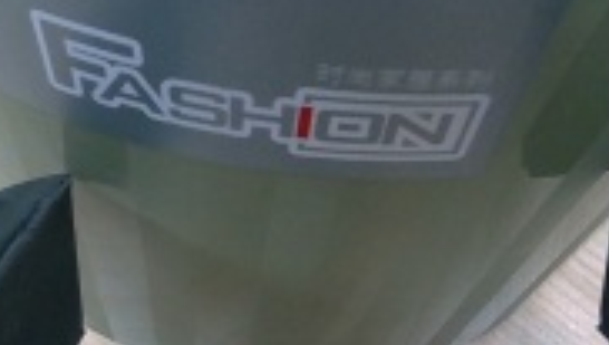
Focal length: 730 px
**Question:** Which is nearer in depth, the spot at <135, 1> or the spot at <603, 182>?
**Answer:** the spot at <135, 1>

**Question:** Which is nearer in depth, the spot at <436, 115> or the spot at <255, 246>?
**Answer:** the spot at <436, 115>

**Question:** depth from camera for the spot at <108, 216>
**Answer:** 9.0 centimeters

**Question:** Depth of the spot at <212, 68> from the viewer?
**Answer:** 7.8 centimeters

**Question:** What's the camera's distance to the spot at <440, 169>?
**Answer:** 9.1 centimeters

